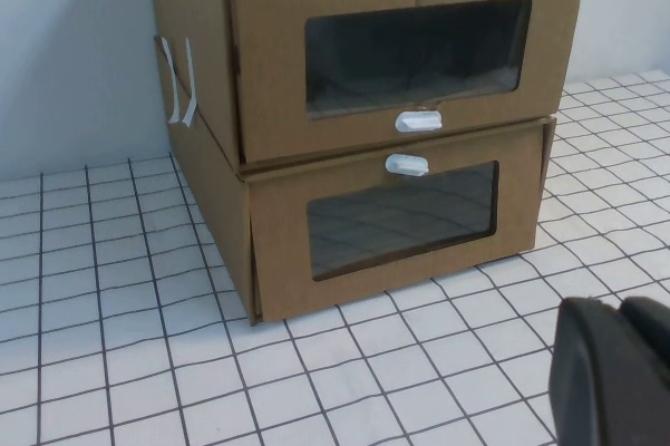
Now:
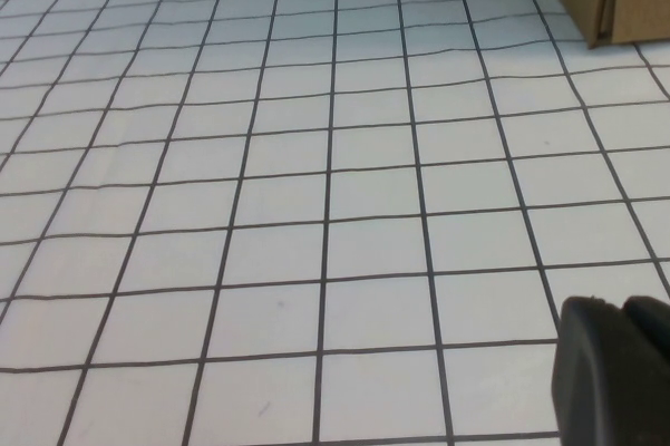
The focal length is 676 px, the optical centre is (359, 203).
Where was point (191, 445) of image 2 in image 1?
out of view
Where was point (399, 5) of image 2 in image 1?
[98, 292]
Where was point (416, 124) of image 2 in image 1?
[114, 426]
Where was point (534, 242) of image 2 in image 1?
out of view
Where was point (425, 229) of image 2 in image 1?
out of view
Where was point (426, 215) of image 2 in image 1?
out of view
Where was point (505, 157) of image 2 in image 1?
out of view
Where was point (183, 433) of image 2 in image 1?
out of view
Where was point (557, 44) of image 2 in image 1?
[227, 324]
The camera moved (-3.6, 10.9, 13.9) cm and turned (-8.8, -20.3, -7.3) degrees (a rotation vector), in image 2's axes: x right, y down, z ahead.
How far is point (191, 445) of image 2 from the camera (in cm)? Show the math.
Match in image 1: out of view, so can't triangulate
Depth ≈ 24.1 cm
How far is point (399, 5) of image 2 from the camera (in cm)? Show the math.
Match in image 1: (98, 292)
Lens distortion: small
Without the rotation = (98, 292) rotated by (8.8, 20.3, 7.3) degrees = (348, 168)
Parallax in y = 168 − 5 = 163 px
Pixels from centre = 168 − 203 = -35 px
Depth = (focal length × move down − pixels from centre × move ahead) ÷ parallax = (676 × 10.9 − (-35) × 13.9) ÷ 163 = (7368.4 − (-486.5)) ÷ 163 = 7854.9 ÷ 163 = 48.2 cm
